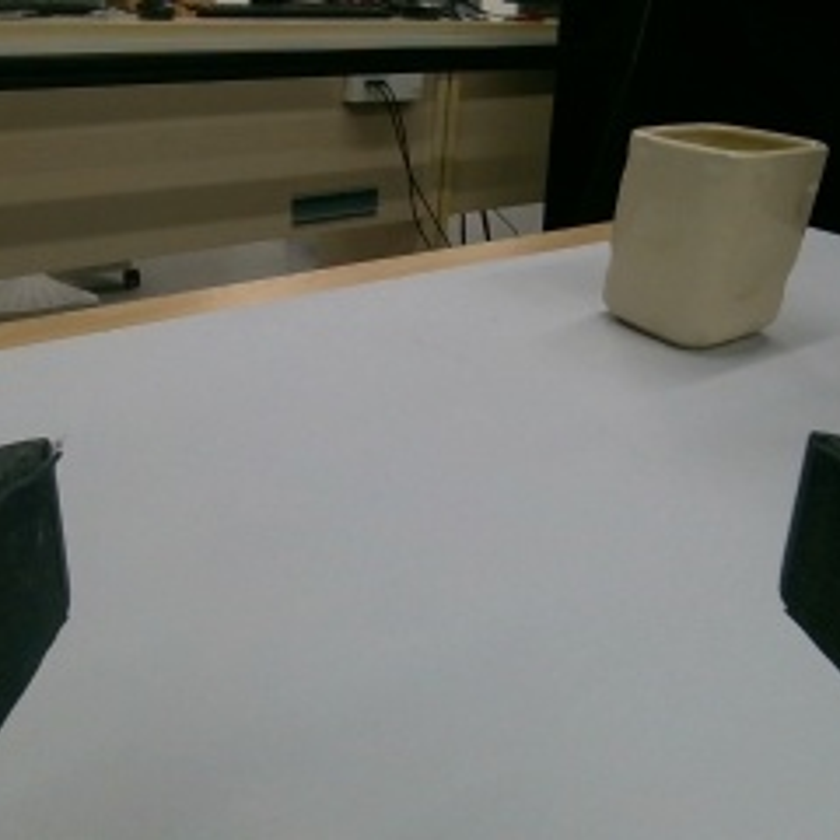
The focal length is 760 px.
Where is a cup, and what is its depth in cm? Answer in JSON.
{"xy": [712, 229], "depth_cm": 39.0}
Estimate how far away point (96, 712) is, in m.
0.209
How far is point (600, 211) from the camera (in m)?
1.400
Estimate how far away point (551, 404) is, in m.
0.370
